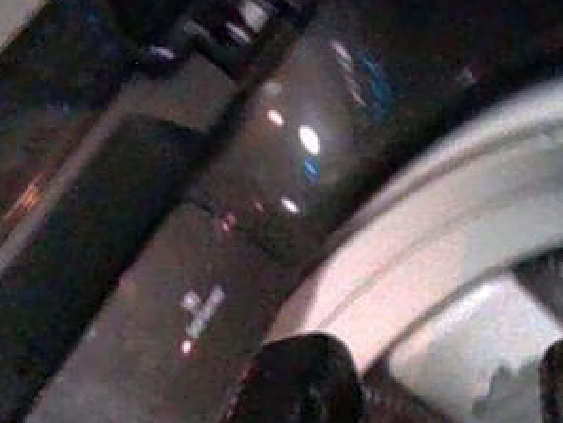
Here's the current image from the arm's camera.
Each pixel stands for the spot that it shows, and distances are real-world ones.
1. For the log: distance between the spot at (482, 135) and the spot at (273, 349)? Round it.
14 inches
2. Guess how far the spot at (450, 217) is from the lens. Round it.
18 inches
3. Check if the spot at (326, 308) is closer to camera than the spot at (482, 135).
No
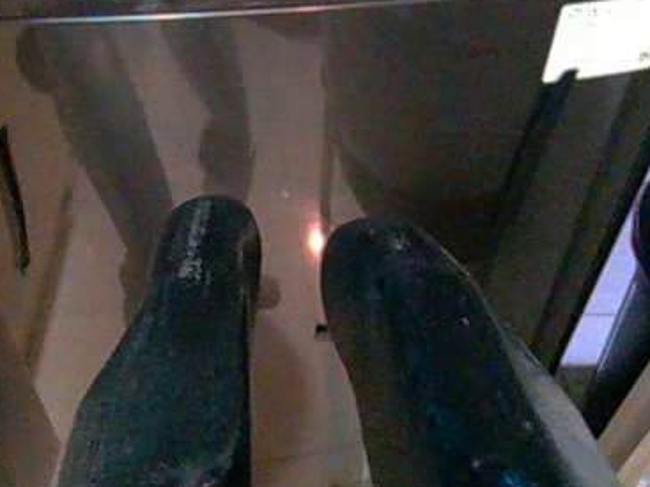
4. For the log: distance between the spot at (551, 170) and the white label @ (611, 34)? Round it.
4 inches
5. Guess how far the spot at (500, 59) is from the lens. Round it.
15 inches
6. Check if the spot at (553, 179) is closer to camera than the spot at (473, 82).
No
